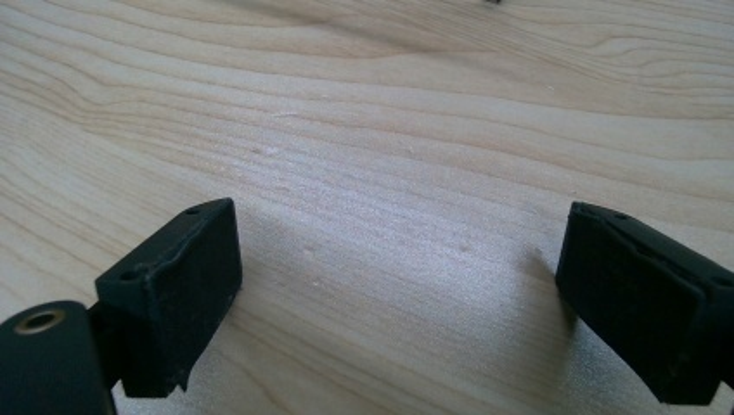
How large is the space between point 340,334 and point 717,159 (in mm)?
127

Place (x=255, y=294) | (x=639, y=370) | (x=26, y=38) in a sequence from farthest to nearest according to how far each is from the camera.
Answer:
(x=26, y=38)
(x=255, y=294)
(x=639, y=370)

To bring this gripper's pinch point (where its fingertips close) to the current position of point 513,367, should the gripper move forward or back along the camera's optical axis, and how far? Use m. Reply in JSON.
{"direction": "back", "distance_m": 0.022}

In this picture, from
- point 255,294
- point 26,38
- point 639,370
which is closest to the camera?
point 639,370

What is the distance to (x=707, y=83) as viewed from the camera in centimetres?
13.0

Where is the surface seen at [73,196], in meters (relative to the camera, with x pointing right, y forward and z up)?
(-0.087, 0.111, 0.003)

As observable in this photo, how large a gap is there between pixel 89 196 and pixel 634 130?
0.561ft

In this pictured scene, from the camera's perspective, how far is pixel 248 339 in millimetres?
93

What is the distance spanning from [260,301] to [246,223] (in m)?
0.023

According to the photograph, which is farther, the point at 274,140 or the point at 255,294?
the point at 274,140

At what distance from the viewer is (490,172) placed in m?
0.114

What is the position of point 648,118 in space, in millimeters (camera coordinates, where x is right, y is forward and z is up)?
(93, 124, 29)

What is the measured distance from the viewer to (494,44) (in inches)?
5.46

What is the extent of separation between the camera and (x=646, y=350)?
0.065m

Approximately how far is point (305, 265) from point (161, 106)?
76 millimetres

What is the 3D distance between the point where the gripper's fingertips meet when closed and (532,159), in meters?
0.048

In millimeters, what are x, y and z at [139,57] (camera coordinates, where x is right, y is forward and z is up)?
(-82, 136, 54)

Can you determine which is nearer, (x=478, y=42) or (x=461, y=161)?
(x=461, y=161)

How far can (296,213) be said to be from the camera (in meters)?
0.108

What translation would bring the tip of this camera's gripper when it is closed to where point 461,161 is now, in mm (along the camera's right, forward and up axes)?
(20, 3, 21)

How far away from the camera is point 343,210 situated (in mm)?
108

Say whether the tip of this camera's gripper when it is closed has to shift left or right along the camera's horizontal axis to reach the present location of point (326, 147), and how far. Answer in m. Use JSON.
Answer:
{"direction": "left", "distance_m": 0.021}

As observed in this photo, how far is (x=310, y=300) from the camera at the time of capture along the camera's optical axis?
3.83 inches

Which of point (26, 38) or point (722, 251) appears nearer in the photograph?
point (722, 251)

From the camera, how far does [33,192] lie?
11.1 centimetres

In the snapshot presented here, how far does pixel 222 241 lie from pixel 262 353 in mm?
31

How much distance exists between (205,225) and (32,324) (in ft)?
0.097
